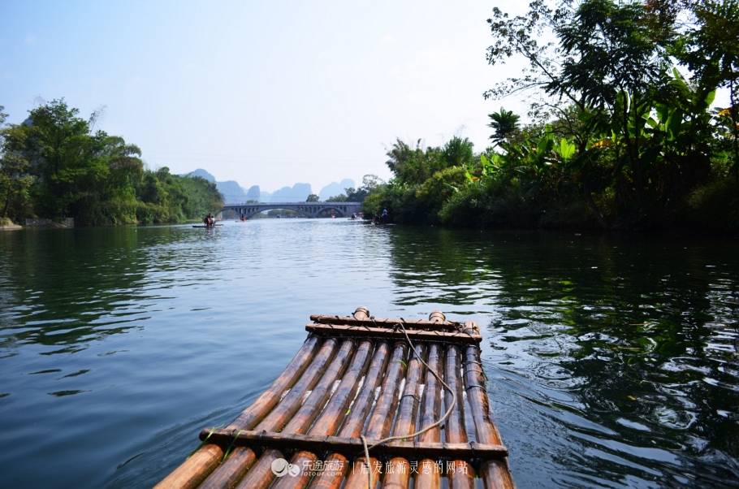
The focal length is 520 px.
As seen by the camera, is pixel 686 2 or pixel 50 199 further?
pixel 50 199

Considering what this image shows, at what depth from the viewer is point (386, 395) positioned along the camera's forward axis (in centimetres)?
409

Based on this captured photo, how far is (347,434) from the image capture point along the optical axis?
337 centimetres

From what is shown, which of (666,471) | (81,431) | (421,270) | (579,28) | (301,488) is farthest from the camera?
(579,28)

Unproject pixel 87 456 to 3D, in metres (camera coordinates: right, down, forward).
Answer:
(-2.14, 1.61, 3.94)

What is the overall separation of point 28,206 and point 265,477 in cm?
6841

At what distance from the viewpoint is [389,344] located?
541 centimetres

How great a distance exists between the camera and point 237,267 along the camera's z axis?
16.7m

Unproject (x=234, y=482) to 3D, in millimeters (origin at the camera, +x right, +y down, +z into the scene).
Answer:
(-725, 1278, 2783)

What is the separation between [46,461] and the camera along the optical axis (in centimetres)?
387

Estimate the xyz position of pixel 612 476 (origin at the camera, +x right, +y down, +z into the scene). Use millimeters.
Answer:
(1629, 1553, 3477)

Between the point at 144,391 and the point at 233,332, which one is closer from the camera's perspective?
the point at 144,391

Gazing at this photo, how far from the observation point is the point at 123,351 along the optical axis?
684cm

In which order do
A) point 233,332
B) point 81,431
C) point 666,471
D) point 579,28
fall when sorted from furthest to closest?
point 579,28, point 233,332, point 81,431, point 666,471

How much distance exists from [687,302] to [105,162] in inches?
2794

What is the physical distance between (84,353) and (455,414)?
17.2 feet

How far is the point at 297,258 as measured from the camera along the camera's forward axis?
19797mm

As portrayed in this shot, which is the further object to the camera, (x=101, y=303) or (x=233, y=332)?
(x=101, y=303)

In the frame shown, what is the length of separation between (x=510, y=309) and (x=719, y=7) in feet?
47.4

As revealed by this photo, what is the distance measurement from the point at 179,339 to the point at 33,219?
64.8m

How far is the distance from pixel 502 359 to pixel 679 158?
1989 cm

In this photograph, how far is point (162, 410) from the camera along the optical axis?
15.8ft

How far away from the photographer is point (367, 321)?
232 inches
